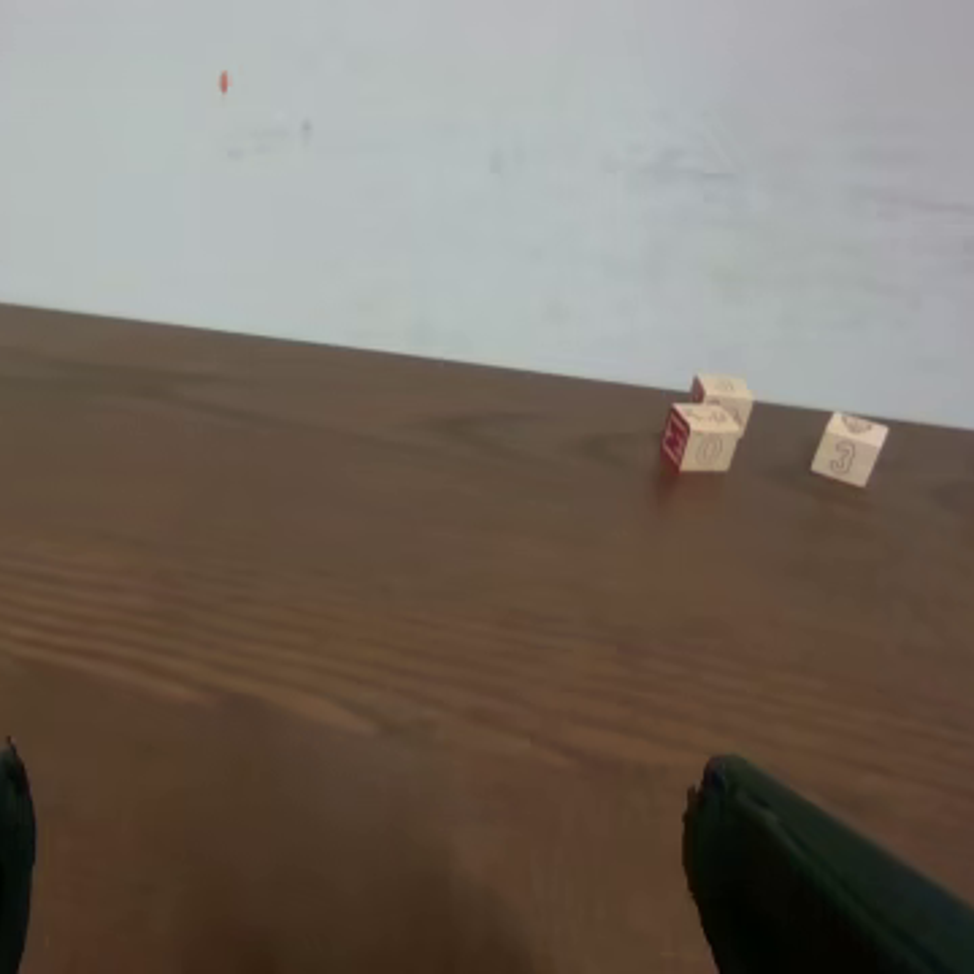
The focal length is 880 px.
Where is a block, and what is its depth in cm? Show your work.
Pixel: (853, 442)
Edges: (839, 480), (860, 418)
Size in the image = sqrt((860 - 839)**2 + (480 - 418)**2) = 65 px
Actual size ~ 3.8 cm
Depth = focal length * actual size / size in the image = 880 * 3.8 / 65 = 51.4 cm
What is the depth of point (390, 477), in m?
0.482
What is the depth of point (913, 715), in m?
0.351
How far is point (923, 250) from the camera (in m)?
0.534
